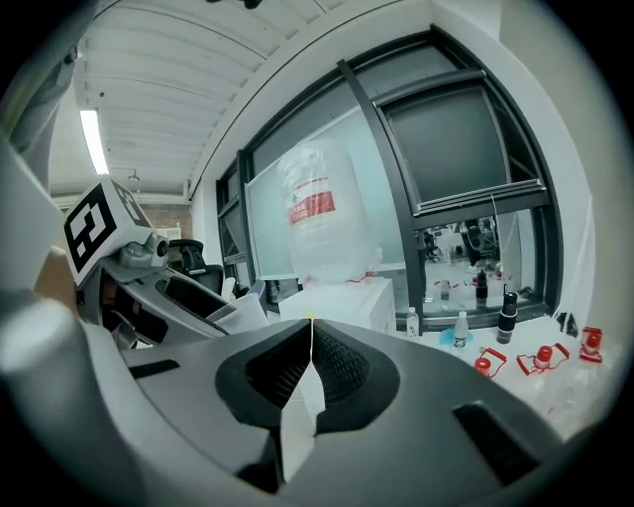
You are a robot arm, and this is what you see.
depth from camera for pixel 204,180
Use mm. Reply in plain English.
2215 millimetres.

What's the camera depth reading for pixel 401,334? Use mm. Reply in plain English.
Roughly 774 millimetres from the viewpoint.

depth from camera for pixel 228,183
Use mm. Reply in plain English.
Around 2355 millimetres.

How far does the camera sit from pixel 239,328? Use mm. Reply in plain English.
I'd say 119 millimetres.

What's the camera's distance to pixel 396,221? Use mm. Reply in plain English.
841 millimetres from the camera.

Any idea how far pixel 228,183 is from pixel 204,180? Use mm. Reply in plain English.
Roughly 472 millimetres.

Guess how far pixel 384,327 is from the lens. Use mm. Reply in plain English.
358 millimetres from the camera.

